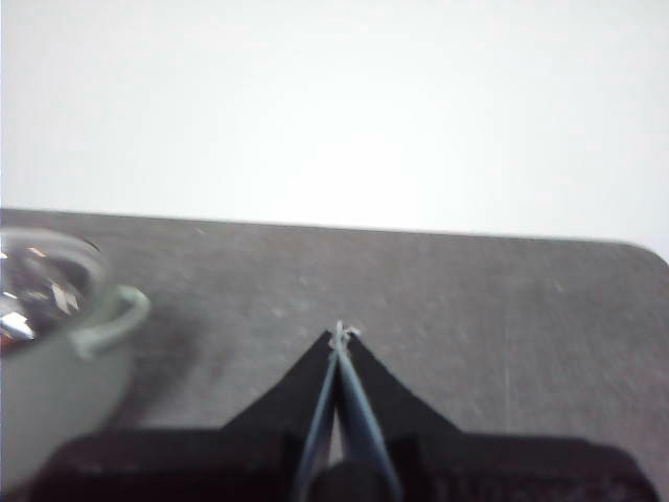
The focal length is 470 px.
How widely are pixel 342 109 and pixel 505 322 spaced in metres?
0.385

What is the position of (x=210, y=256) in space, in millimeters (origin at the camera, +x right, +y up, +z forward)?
(-199, -11, 709)

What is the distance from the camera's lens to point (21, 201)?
0.851 meters

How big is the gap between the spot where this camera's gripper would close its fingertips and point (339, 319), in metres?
0.454

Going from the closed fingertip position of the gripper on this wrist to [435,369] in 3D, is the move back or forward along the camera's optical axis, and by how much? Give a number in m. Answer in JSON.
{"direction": "forward", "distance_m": 0.373}

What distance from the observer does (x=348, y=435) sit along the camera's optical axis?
105 mm

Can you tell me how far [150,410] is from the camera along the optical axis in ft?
1.444

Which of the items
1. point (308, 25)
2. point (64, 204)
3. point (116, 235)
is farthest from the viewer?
point (64, 204)

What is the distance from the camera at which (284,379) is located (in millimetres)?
98

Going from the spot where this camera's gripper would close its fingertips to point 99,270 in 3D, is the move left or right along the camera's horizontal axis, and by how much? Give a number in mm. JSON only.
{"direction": "left", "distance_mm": 208}

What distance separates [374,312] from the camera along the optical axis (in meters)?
0.588

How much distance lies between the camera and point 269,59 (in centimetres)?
68.8

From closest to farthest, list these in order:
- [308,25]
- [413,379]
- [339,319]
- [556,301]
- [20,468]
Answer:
[20,468]
[413,379]
[339,319]
[556,301]
[308,25]

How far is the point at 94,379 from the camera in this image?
0.377 meters

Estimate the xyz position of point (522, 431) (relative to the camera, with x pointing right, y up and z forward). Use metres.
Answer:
(0.161, -0.163, 0.425)

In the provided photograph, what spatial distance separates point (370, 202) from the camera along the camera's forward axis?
0.781 metres

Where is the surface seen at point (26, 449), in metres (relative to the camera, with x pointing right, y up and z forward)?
(-0.226, -0.143, 0.336)

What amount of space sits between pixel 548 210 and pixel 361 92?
1.147ft

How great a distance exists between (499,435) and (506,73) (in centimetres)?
69.1

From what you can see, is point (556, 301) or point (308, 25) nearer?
point (556, 301)

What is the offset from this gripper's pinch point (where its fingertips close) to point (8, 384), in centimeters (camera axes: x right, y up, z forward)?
(-22.4, -6.1, 19.2)

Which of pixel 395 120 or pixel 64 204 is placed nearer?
pixel 395 120

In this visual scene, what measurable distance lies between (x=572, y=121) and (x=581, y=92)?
0.135ft

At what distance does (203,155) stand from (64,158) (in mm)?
244

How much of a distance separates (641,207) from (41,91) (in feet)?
3.132

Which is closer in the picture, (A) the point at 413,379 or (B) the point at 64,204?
(A) the point at 413,379

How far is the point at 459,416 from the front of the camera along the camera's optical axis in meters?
0.439
